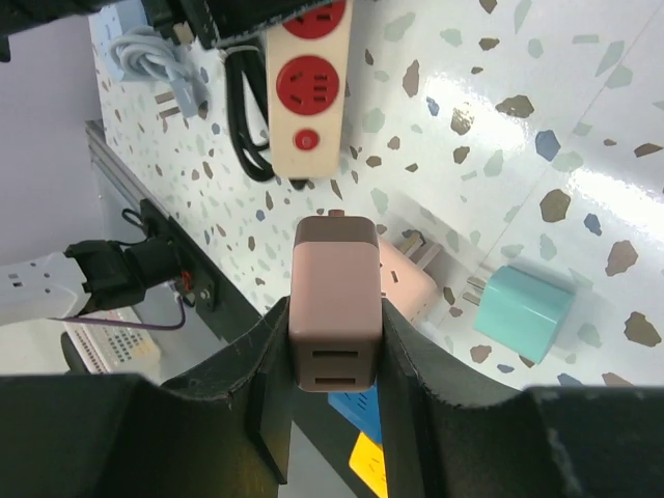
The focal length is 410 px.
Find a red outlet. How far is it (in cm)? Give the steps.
Location: (307, 82)
Endpoints: (277, 85), (338, 85)
Apparent size = 338 − 277 = 61 px
True size ≈ 3.5 cm
Distance = focal length × true size / apparent size = 410 × 3.5 / 61 = 23.5 cm
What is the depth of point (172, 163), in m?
0.51
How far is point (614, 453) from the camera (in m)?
0.03
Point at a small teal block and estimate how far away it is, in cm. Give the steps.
Location: (524, 310)
Endpoints: (504, 344), (537, 278)
Apparent size = √((537 − 504)² + (344 − 278)²) = 74 px
True size ≈ 4.3 cm
Distance = focal length × true size / apparent size = 410 × 4.3 / 74 = 23.8 cm
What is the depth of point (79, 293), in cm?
44.7
